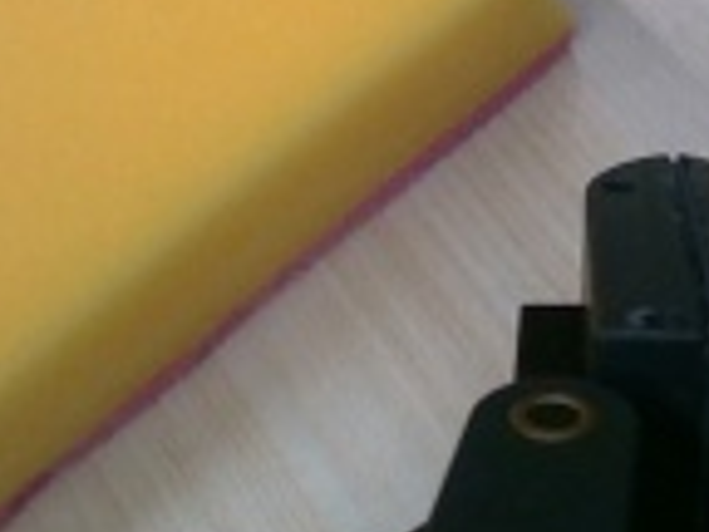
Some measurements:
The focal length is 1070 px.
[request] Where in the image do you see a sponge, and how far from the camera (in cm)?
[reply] 41,100, 13.2 cm
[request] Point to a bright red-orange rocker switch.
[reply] no bright red-orange rocker switch in view
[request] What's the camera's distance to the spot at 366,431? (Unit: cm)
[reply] 14.2 cm
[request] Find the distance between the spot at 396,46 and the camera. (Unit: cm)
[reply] 12.4 cm
